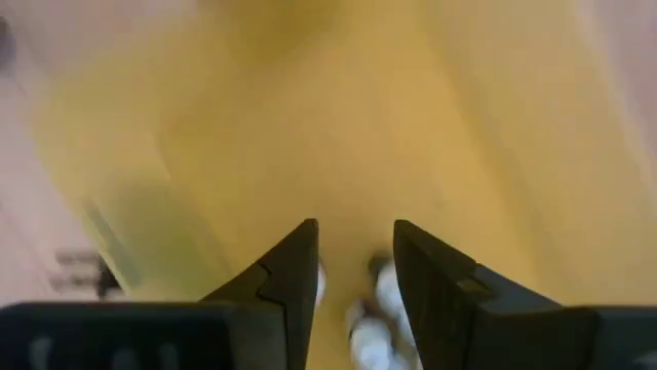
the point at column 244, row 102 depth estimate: 0.168m
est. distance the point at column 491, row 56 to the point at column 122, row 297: 0.231m
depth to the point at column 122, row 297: 0.169m
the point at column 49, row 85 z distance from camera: 0.159m
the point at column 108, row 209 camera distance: 0.167m
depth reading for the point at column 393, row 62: 0.173m
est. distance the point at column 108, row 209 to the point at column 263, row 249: 0.080m
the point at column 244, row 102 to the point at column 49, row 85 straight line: 0.093m
